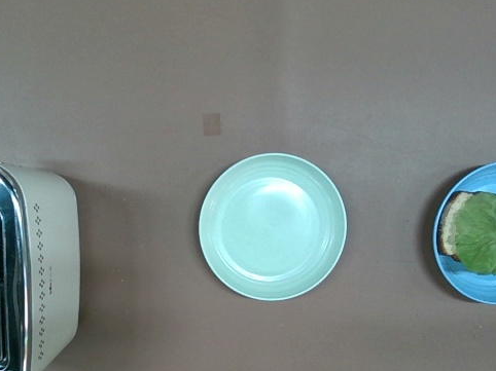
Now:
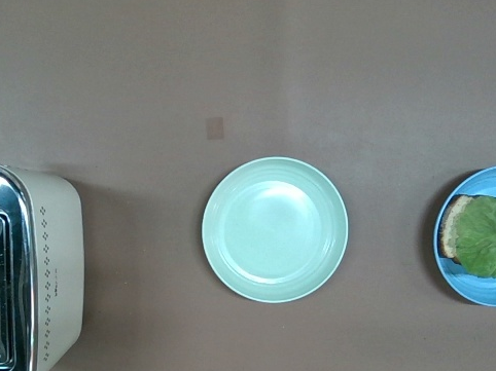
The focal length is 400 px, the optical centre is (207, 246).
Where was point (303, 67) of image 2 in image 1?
[301, 62]
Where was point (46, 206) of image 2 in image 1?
[40, 202]
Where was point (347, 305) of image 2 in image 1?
[345, 303]
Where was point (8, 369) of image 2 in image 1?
[2, 368]
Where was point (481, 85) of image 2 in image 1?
[481, 80]
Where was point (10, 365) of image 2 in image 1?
[4, 363]
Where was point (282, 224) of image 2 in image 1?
[280, 221]
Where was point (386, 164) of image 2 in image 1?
[385, 161]
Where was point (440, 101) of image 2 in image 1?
[440, 96]
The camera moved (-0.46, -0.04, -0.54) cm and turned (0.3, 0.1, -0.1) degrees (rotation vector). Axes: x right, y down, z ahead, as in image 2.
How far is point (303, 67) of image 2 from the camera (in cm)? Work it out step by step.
Same point in image 1: (301, 62)
Lens distortion: small
With the camera's turn undone = (301, 62) rotated by (-0.3, -0.1, 0.1) degrees = (300, 65)
Shift in x = 300 - 303 = -3 px, too small to triangulate
Estimated depth ≈ 54.3 cm
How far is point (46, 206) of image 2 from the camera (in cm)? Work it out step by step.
Same point in image 1: (40, 202)
Lens distortion: small
With the camera's turn undone = (40, 202) rotated by (-0.3, -0.1, 0.1) degrees = (39, 204)
Shift in x = 39 - 46 = -7 px, too small to triangulate
Estimated depth ≈ 42.5 cm
